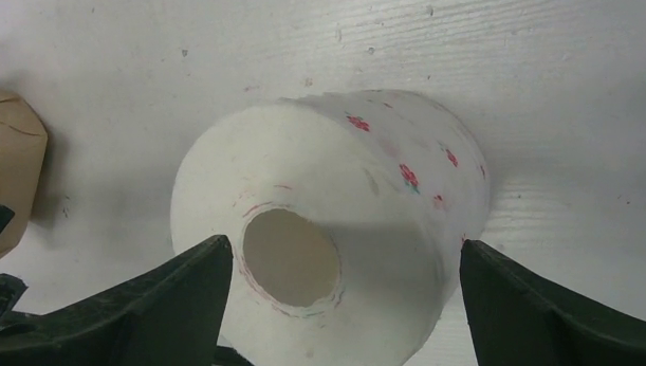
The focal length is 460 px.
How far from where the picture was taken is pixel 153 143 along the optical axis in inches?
13.56

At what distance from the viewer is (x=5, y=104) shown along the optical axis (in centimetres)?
37.9

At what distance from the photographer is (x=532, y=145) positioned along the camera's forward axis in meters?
0.23

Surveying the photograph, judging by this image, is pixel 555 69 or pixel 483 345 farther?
pixel 555 69

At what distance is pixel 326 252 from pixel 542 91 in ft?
0.46

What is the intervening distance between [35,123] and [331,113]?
1.070ft

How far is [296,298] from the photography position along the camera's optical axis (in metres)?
0.17

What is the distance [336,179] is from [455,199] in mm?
54

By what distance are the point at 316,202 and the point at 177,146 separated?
208mm

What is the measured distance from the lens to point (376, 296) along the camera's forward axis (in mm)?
155

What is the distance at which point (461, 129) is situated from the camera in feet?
0.75

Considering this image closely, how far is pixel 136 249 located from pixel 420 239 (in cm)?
30.2

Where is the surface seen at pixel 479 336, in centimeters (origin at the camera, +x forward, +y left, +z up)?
(12.2, -4.3, -4.2)

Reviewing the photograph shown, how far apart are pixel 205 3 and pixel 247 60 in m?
0.04

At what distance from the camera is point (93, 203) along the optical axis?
0.39 meters

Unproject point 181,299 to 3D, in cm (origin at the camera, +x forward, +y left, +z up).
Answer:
(10.5, 3.2, -2.6)

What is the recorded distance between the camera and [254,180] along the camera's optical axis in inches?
6.52

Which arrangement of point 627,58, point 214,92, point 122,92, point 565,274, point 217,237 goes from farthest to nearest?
point 122,92 > point 214,92 > point 565,274 > point 627,58 > point 217,237

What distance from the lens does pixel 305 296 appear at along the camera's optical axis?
0.559 ft

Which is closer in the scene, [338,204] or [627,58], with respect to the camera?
[338,204]

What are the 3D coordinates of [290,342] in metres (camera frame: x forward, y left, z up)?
(0.177, 0.012, -0.061)

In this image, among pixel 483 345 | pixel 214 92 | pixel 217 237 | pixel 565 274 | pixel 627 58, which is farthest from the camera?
pixel 214 92

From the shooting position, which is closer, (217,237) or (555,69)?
(217,237)
